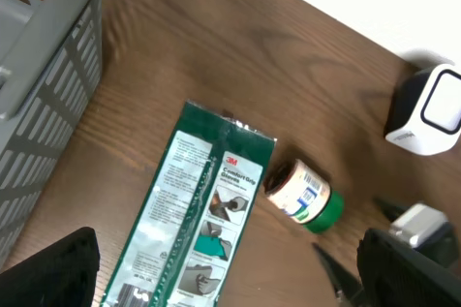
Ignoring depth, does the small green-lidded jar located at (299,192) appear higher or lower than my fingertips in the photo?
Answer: higher
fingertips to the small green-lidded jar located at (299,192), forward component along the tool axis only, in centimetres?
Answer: 24.6 cm
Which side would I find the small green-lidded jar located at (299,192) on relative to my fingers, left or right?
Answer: right
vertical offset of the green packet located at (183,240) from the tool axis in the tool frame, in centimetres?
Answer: down by 22.2 cm
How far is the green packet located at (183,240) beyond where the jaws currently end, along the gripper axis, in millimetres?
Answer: 224 mm
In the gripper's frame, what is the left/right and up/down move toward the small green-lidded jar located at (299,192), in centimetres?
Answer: right by 8.9 cm, down by 16.4 cm
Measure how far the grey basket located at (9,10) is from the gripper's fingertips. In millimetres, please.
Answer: 422 mm
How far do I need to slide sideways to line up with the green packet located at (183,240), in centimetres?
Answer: left by 5.5 cm
